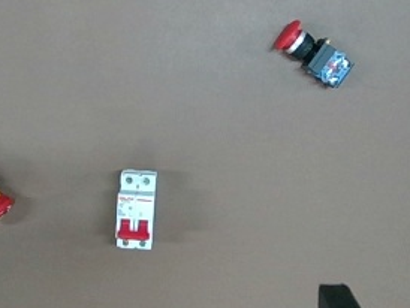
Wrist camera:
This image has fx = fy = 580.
the white circuit breaker at pixel x=135, y=211_width = 0.038 m
length estimate for the white circuit breaker at pixel x=135, y=211 = 0.077 m
the white circuit breaker at pixel x=135, y=211 camera range = 0.567 m
